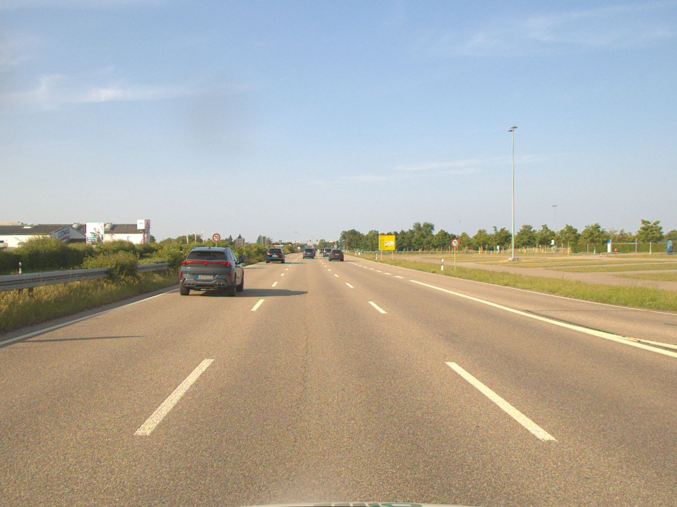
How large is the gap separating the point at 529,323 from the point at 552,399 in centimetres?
835

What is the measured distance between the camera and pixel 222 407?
22.1 feet

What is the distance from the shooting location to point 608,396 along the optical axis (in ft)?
24.5

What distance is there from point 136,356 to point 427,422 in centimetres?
516

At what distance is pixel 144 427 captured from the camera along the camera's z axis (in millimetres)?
5867

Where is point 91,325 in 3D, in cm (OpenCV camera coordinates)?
(-496, 138, 1366)

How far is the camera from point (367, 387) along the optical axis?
25.5 feet

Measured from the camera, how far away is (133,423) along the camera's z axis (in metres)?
5.99

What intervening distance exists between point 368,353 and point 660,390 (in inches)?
163

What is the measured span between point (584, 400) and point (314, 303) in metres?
13.4

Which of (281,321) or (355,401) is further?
(281,321)

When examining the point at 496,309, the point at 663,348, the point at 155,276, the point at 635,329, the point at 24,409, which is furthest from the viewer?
the point at 155,276

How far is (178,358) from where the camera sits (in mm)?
9704

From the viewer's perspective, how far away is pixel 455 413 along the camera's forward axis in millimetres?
6558

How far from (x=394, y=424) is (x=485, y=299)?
17228mm

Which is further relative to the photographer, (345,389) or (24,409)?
(345,389)

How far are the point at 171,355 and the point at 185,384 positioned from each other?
2373 millimetres

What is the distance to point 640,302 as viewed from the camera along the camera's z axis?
21.8m

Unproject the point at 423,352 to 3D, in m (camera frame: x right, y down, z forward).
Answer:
(1.31, 1.45, 10.55)

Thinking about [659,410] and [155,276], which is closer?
[659,410]

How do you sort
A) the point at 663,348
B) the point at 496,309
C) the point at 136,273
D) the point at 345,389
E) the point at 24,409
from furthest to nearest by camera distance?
the point at 136,273, the point at 496,309, the point at 663,348, the point at 345,389, the point at 24,409

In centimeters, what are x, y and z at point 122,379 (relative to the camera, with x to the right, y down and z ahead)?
(-256, 142, 809)

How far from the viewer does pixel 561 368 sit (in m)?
9.23
